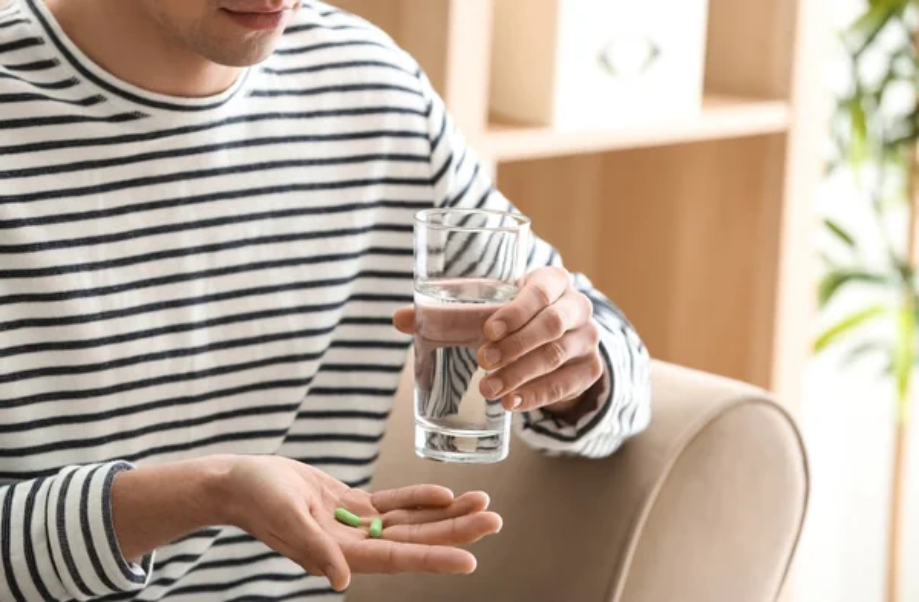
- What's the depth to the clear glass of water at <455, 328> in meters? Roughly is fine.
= 1.3
